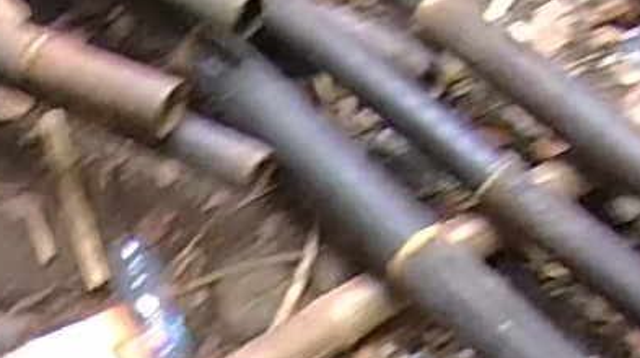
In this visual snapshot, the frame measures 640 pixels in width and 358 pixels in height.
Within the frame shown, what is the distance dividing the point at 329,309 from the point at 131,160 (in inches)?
15.26

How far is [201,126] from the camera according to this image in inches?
51.56

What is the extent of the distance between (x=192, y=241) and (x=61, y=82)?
0.306 metres

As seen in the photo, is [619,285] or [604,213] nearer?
[619,285]

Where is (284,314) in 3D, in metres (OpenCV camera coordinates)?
(-0.051, 0.192, 1.333)

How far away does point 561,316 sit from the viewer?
55.21 inches

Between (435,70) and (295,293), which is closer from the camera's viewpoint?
(295,293)

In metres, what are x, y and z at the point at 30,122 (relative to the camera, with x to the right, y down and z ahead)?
(-0.453, -0.088, 1.451)

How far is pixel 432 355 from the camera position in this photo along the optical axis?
52.72 inches

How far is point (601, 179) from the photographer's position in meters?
1.401

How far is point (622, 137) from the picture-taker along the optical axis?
50.90 inches

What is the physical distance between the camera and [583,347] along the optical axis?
1.372 meters

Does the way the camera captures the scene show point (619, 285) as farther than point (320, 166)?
No

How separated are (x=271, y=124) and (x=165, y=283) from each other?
27.9cm

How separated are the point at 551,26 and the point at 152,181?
72.9 cm

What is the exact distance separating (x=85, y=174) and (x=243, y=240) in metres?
0.267

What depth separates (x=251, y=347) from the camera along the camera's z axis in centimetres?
127.6

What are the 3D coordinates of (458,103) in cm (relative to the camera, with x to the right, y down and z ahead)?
(22.2, -12.1, 150.5)

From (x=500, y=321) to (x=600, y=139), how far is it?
312mm

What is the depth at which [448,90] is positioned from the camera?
4.952 ft

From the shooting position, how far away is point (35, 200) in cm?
141.8
